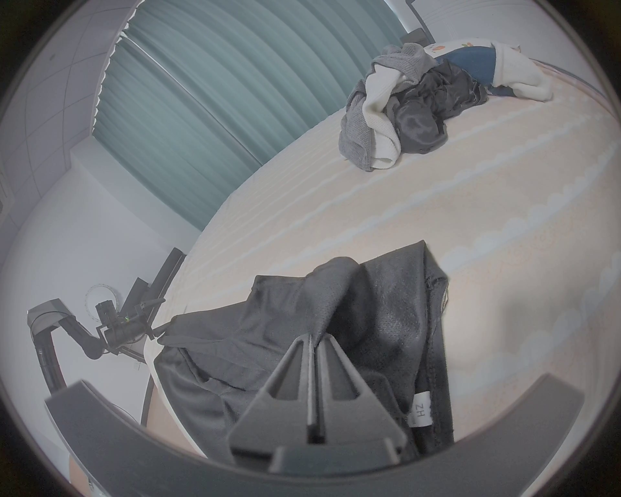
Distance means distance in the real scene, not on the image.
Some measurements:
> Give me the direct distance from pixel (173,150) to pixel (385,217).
226.6cm
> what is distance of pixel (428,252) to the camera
11.1cm
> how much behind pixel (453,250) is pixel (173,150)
126.5cm
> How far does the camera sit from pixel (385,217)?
16.2cm
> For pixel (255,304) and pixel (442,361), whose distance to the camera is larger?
pixel (255,304)
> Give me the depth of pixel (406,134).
17.7cm
